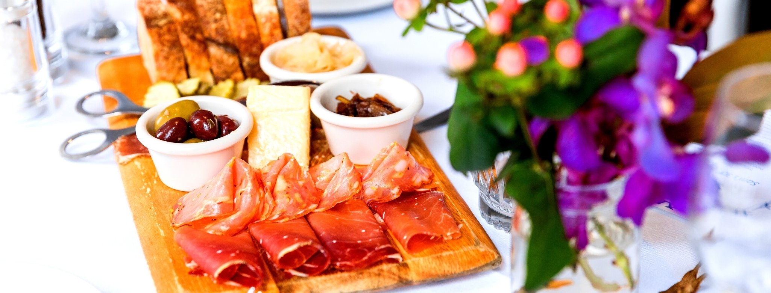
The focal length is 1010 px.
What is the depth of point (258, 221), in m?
0.56
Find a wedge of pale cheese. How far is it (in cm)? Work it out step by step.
Pixel: (279, 123)
Opposite edges: (275, 159), (282, 85)
Apparent span = √((282 - 275)² + (159 - 85)²) = 74 px
Physical span ≈ 4.6 cm
Distance = focal length · physical span / apparent span = 1010 · 4.6 / 74 = 62.8 cm
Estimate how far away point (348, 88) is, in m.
0.65
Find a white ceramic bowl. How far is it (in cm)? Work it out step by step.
Pixel: (198, 154)
Opposite edges: (153, 162), (254, 120)
Apparent span = √((254 - 153)² + (162 - 120)²) = 109 px
Physical span ≈ 6.4 cm
Distance = focal length · physical span / apparent span = 1010 · 6.4 / 109 = 59.3 cm
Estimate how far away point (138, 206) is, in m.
0.59
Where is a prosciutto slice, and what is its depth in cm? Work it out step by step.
Pixel: (352, 236)
Opposite edges: (311, 213), (398, 261)
Apparent span = √((398 - 311)² + (261 - 213)²) = 99 px
Physical span ≈ 5.4 cm
Distance = focal length · physical span / apparent span = 1010 · 5.4 / 99 = 55.1 cm
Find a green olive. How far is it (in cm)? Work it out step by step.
Pixel: (176, 112)
Opposite edges: (155, 122), (196, 103)
Apparent span = √((196 - 155)² + (122 - 103)²) = 45 px
Physical span ≈ 2.8 cm
Distance = focal length · physical span / apparent span = 1010 · 2.8 / 45 = 62.8 cm
